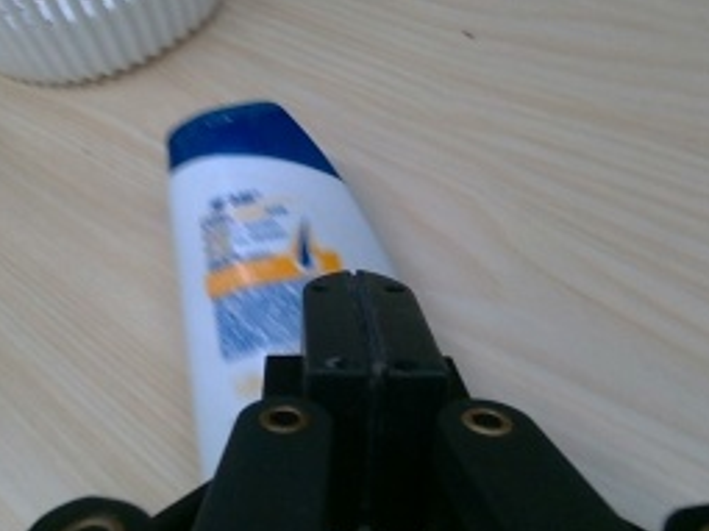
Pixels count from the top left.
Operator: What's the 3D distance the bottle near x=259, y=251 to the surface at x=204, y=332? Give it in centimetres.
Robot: 2.6 centimetres.
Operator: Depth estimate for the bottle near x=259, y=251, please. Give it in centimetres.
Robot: 15.6 centimetres.
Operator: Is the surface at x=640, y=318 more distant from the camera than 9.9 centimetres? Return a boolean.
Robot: True
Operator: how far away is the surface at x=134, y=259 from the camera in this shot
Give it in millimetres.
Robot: 201 millimetres.
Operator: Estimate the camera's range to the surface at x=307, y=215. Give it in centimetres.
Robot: 16.6 centimetres.
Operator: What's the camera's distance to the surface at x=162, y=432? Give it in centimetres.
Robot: 16.7 centimetres.
